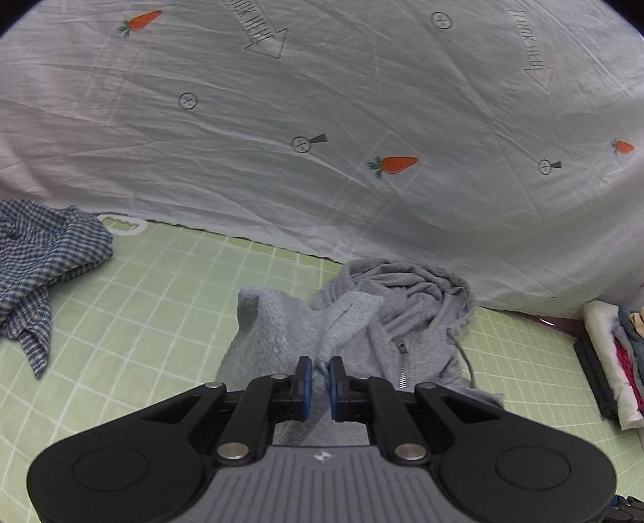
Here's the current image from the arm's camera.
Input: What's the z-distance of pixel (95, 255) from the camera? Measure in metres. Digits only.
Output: 0.291
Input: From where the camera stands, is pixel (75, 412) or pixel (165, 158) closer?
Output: pixel (75, 412)
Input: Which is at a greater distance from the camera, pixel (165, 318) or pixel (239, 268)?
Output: pixel (239, 268)
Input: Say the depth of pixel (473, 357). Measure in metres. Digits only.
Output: 0.412
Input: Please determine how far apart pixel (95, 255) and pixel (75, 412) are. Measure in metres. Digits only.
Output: 0.195
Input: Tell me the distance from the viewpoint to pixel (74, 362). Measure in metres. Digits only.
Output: 0.214
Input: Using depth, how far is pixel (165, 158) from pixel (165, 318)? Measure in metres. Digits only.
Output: 0.260
